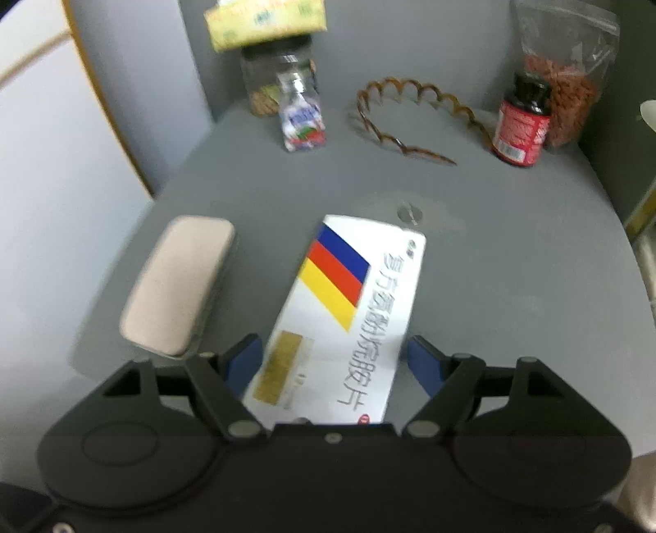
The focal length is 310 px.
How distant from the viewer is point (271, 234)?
244 mm

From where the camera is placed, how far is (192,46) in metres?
0.367

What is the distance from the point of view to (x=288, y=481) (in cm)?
4.4

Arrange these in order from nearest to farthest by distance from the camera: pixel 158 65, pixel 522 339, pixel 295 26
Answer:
pixel 522 339 → pixel 295 26 → pixel 158 65

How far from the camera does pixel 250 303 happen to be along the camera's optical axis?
0.693 feet

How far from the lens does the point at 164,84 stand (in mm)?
370

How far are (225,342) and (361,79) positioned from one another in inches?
15.45

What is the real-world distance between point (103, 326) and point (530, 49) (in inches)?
21.05

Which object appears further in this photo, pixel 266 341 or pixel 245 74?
pixel 245 74

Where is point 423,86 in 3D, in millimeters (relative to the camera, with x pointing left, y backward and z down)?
(-121, -345, -255)

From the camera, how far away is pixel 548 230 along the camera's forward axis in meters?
0.227

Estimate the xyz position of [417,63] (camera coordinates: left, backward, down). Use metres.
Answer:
(-0.114, -0.334, -0.290)

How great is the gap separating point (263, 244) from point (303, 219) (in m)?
0.040

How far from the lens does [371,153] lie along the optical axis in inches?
11.61

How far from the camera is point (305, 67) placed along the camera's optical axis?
33.1 cm

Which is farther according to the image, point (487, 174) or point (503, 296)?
point (487, 174)

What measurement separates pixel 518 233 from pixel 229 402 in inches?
9.98
